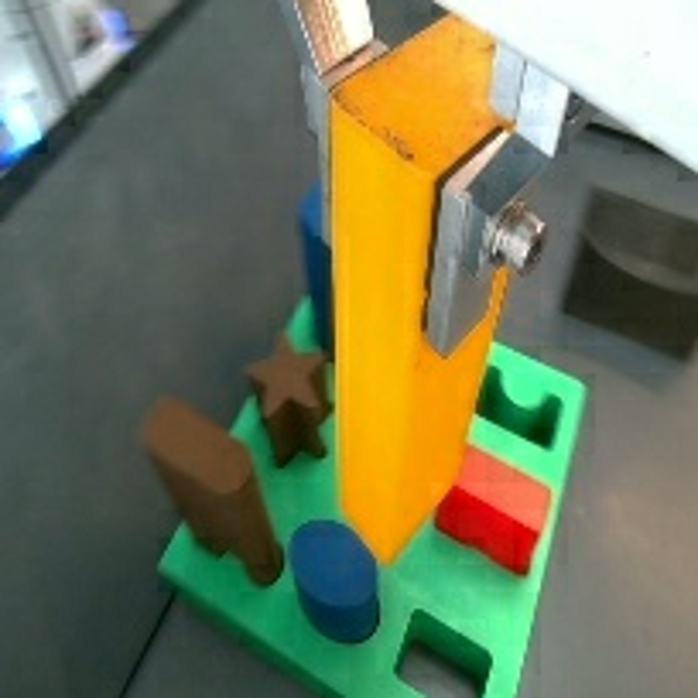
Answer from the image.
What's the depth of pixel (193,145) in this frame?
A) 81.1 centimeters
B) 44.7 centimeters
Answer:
B)
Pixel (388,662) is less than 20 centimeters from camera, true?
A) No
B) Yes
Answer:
A)
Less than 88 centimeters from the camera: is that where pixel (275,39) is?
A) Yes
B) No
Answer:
A)
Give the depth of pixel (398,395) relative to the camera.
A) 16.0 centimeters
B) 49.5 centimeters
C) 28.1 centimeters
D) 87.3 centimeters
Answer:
A)
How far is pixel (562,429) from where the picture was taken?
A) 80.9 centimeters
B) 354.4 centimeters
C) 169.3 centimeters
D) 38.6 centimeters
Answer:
D)
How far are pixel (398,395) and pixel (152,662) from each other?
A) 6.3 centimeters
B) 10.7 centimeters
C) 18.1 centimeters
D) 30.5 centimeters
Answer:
D)
